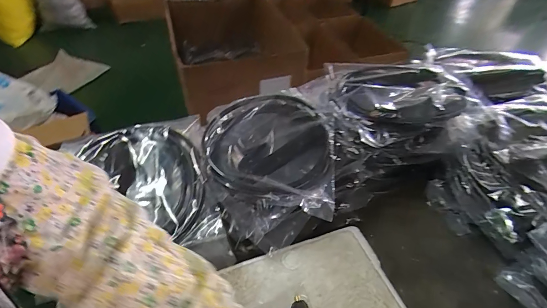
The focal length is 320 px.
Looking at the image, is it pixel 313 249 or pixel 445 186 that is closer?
pixel 313 249

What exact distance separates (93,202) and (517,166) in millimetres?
595

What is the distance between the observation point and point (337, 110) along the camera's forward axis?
565mm

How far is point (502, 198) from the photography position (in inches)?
20.01

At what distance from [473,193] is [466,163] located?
0.056 m

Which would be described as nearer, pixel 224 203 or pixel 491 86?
pixel 224 203

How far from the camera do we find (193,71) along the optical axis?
131.4 centimetres

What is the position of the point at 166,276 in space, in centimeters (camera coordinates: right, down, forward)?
(-10.0, 11.4, 29.5)

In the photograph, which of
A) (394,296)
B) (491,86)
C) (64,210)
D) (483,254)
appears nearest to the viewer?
(64,210)

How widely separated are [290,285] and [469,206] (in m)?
0.368

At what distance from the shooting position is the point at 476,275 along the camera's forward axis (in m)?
0.525

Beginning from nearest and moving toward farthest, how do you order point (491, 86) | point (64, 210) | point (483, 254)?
point (64, 210) < point (483, 254) < point (491, 86)

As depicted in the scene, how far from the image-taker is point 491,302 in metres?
0.499

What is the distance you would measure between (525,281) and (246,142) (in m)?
0.479

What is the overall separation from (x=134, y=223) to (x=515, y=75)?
86.4 centimetres

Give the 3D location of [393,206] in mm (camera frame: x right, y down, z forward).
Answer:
(237, 103, 627)

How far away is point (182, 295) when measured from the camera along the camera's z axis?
293 mm

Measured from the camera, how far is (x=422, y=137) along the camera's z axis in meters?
0.572

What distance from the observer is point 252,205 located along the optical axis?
47.5 centimetres

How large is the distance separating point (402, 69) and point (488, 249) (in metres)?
0.385

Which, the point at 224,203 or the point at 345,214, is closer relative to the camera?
the point at 224,203

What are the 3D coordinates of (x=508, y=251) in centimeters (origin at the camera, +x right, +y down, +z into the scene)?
(38.0, 15.8, 51.4)

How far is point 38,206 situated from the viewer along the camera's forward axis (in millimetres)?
242
